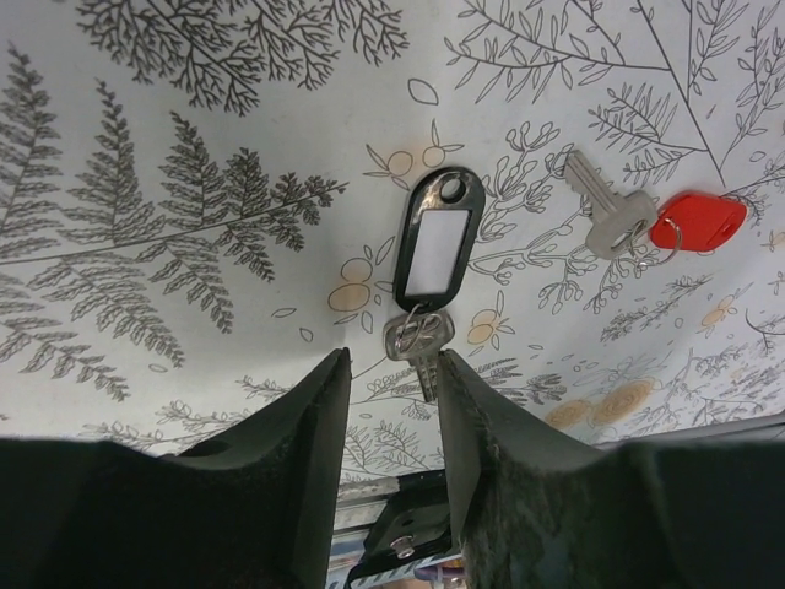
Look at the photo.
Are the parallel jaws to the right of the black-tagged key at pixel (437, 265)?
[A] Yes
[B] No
[B]
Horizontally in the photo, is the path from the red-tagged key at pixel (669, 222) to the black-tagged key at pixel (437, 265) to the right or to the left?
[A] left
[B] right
[A]
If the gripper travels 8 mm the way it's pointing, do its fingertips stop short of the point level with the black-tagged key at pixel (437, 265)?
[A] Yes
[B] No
[A]
